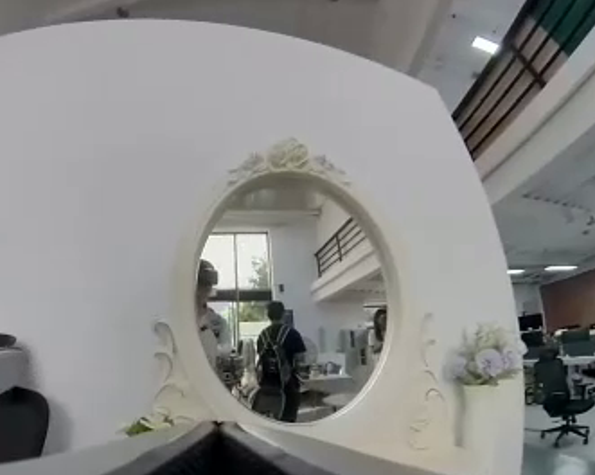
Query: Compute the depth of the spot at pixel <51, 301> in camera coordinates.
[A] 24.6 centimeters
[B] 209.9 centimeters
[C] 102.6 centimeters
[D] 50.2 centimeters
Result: [D] 50.2 centimeters
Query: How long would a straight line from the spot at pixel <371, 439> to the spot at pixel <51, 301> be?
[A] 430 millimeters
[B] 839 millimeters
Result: [B] 839 millimeters
